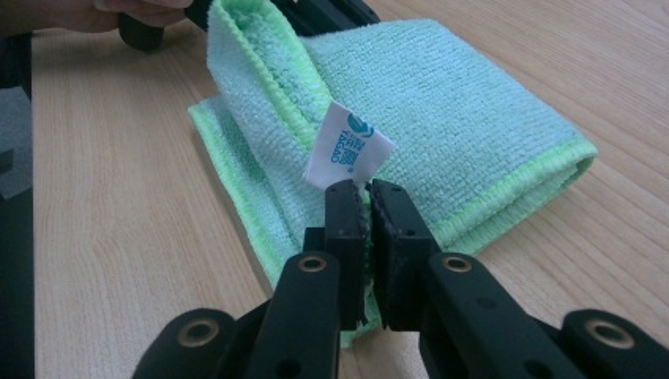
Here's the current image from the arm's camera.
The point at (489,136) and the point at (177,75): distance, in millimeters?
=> ~181 millimeters
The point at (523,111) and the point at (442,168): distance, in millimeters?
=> ~32 millimeters
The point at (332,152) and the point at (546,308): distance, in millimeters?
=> ~82 millimeters
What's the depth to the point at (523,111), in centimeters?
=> It's 10.1 centimeters away.
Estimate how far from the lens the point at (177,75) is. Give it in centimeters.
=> Approximately 20.2 centimeters.
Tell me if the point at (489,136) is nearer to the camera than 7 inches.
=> yes
